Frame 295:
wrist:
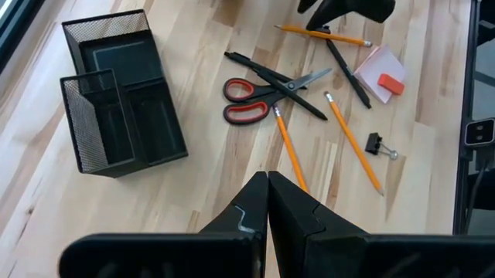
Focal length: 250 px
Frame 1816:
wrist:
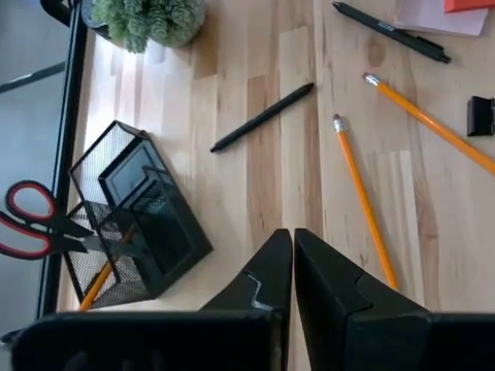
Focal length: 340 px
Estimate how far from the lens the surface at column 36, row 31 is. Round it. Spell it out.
Ninety-four inches
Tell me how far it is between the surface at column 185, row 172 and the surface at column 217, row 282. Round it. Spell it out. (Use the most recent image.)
Six inches
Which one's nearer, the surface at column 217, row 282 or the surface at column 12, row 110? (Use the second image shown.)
The surface at column 217, row 282
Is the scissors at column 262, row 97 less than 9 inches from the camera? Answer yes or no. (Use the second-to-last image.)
No
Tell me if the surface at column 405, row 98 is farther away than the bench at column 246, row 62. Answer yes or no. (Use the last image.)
No
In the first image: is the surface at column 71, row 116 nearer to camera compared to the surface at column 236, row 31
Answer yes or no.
Yes
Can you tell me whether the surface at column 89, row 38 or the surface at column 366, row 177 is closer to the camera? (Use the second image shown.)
The surface at column 366, row 177
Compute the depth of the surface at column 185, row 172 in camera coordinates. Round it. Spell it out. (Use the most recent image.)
Seventeen inches
